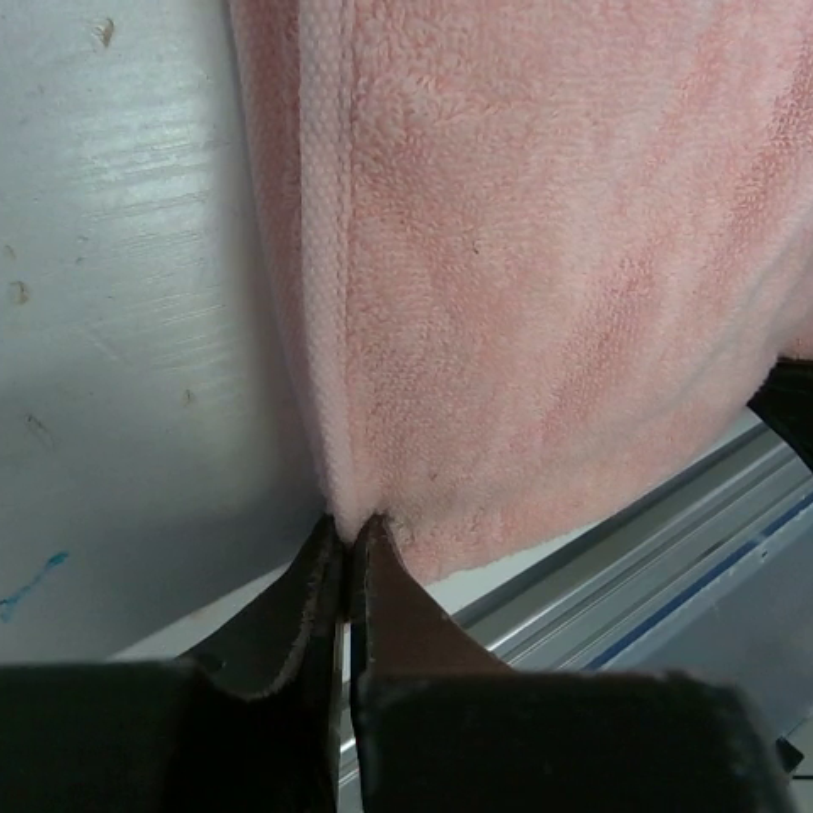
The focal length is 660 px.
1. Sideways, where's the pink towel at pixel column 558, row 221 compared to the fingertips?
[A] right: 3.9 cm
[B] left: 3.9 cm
A
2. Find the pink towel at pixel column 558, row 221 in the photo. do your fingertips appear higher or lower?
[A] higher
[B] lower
B
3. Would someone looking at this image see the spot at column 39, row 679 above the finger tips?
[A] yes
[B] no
B
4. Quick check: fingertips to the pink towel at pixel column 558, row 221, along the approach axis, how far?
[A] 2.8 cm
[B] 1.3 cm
A
